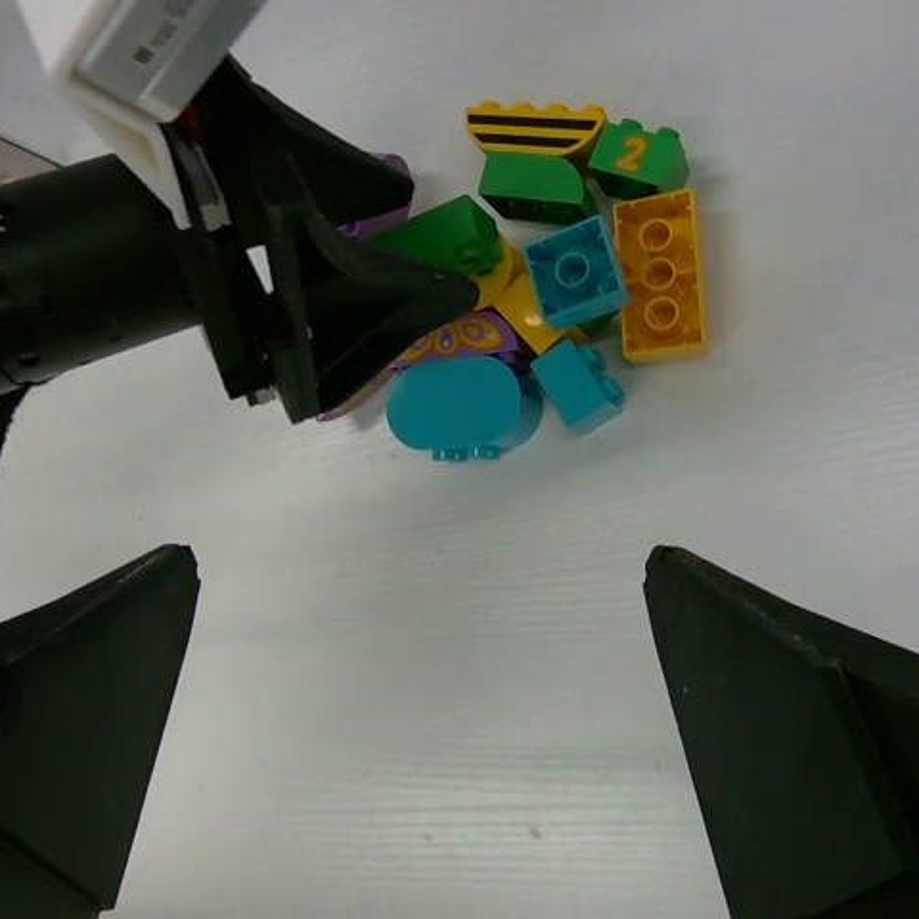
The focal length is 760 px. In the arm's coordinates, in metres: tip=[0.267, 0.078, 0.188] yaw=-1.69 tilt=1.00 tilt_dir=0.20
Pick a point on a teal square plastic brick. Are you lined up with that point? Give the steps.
Teal square plastic brick: pixel (573, 263)
Where the gripper would land, going straight down: (623, 535)
Error right in the picture ≈ -0.006 m
Error up in the picture ≈ 0.103 m
Picture right, in the arm's axes = (cos(yaw), sin(yaw)) = (cos(-1.69), sin(-1.69)) = (-0.119, -0.993)
Picture up, in the arm's axes = (-sin(yaw), cos(yaw)) = (0.993, -0.119)
Move = error right × picture right + error up × picture up = -0.006 × (-0.119, -0.993) + 0.103 × (0.993, -0.119) = (0.103, -0.006) m
New position = tip + move = (0.267, 0.078) + (0.103, -0.006) = (0.370, 0.072) m
Distance to move = √(0.103² + (-0.006)²) = 0.103 m
Lined up (within 0.02 m)? 0.103 ≥ 0.02, so no
